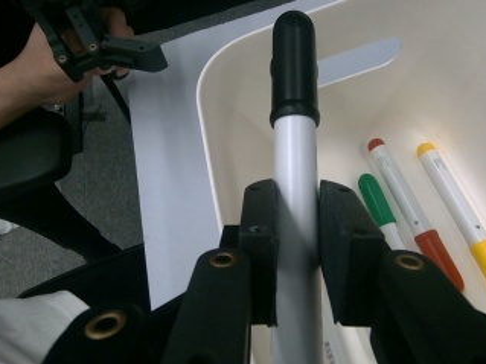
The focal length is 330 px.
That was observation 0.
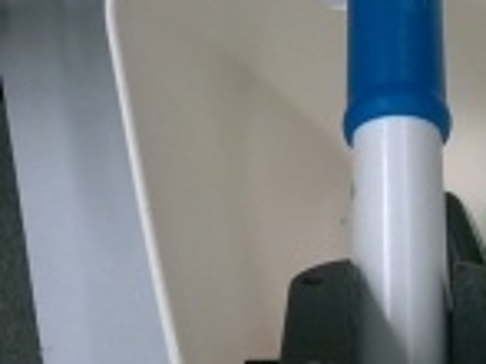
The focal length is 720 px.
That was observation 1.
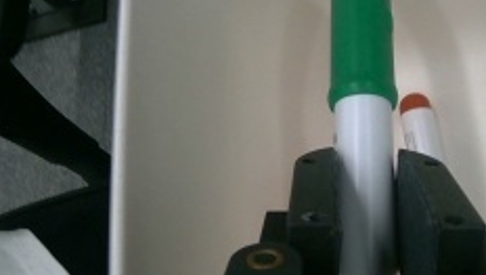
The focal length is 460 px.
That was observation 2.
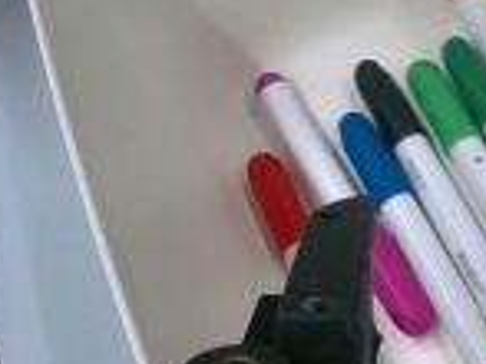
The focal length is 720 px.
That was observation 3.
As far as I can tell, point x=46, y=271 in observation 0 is 1117 millimeters from the camera.
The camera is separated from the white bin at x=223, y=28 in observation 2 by 132 millimeters.
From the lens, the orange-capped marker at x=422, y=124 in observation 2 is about 191 millimeters away.
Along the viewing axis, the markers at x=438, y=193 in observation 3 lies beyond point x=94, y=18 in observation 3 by 40 millimeters.
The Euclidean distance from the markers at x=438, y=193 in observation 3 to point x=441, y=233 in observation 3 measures 16 millimeters.
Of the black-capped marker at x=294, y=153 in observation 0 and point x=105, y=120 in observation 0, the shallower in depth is the black-capped marker at x=294, y=153 in observation 0.
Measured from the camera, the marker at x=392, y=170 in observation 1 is 116 millimeters away.
